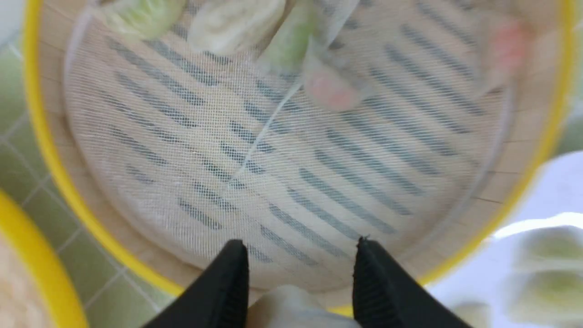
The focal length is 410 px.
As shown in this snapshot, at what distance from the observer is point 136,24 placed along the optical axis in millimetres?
216

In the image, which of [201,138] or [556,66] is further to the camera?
[201,138]

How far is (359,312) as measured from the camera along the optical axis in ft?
0.36

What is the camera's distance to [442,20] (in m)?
0.22

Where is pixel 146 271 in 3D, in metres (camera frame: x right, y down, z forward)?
(-0.068, 0.048, 0.192)

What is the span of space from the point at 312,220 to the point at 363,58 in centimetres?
9.3

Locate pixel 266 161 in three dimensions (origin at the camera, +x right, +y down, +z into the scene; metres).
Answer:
(-0.015, -0.005, 0.230)

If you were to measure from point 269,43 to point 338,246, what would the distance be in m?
0.12

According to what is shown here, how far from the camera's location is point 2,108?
0.851ft

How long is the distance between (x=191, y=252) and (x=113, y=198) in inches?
1.90

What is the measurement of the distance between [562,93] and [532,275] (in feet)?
0.39

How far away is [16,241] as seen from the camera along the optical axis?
0.618 ft

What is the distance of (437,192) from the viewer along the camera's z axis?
0.23 meters

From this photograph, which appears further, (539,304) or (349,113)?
(539,304)

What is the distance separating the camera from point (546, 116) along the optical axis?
197mm

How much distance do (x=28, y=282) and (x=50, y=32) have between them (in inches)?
4.80

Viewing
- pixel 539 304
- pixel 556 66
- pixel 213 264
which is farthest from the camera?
pixel 539 304

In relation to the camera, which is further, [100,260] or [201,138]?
[100,260]

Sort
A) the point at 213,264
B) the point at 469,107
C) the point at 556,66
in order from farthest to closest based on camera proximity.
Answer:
the point at 469,107, the point at 556,66, the point at 213,264

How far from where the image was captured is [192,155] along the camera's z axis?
0.754ft

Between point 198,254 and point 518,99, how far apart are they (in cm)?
18.3

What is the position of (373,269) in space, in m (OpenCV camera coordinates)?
(0.019, 0.024, 0.097)

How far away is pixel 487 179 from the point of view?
0.723 feet
